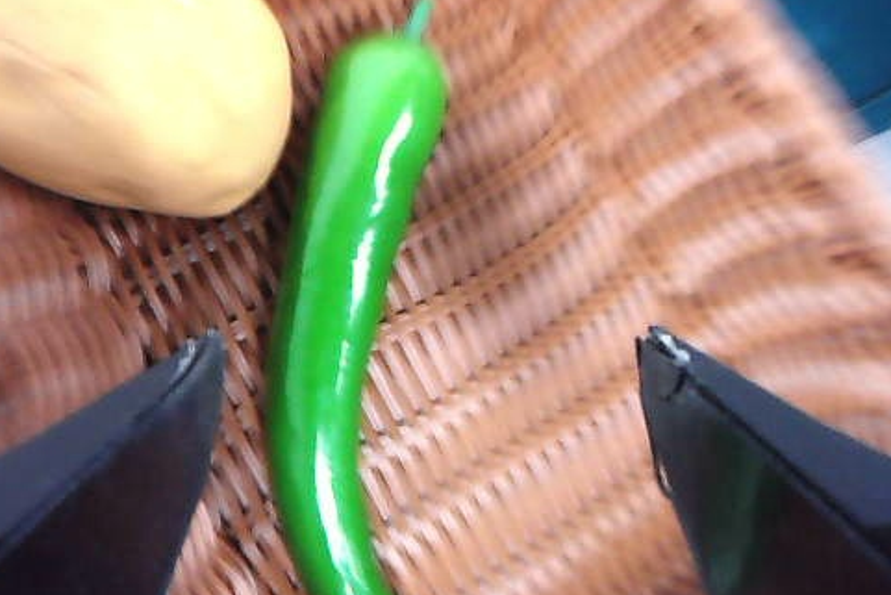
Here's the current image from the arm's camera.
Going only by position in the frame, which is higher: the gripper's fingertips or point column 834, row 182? Point column 834, row 182.
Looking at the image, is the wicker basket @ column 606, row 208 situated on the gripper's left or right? Right.
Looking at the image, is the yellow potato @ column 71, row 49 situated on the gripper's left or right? Left.
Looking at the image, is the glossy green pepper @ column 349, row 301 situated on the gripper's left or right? Left.
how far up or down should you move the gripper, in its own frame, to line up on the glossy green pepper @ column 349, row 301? Down: 2.7 cm.
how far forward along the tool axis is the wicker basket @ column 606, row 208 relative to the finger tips 11.4 cm.
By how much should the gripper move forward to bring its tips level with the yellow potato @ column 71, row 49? 6.3 cm.
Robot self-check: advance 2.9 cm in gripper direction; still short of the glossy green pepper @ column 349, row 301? Yes.
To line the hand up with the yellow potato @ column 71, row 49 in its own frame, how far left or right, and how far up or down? Left: 7.7 cm and up: 3.7 cm.
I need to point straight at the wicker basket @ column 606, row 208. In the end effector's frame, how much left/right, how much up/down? Right: 5.1 cm and down: 2.0 cm.
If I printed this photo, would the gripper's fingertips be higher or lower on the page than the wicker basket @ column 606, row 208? Lower.
